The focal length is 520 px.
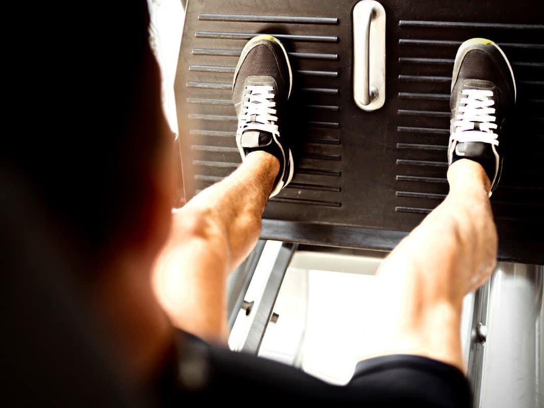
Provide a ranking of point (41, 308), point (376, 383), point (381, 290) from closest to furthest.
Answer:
1. point (41, 308)
2. point (376, 383)
3. point (381, 290)

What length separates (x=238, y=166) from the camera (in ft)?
4.30

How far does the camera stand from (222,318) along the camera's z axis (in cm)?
70

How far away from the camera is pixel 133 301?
461 mm

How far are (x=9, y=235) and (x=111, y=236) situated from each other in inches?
3.4

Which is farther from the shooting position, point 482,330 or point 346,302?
point 346,302

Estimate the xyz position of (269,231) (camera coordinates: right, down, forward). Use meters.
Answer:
(-0.01, 0.07, 1.33)

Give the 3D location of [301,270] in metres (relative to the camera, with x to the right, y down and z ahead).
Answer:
(0.09, 0.19, 1.49)

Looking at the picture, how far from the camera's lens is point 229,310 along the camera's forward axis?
1265 mm

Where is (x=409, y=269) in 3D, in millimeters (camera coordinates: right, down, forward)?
(208, 98, 776)

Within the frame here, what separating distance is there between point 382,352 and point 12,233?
0.46 m

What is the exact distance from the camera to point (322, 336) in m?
1.49

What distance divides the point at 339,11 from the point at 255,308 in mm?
720

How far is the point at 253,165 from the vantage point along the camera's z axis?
1.14 meters

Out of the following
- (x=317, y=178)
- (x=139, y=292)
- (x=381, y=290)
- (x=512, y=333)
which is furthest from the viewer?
(x=317, y=178)

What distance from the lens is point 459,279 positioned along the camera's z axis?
79cm

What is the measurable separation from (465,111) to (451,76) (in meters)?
0.10

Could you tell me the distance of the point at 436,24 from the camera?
1105 millimetres

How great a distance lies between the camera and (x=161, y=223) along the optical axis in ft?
1.70

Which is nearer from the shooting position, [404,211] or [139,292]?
[139,292]

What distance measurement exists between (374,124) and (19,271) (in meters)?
0.95

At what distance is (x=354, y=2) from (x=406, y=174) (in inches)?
16.0

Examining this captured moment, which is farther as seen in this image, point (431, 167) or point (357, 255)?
point (357, 255)
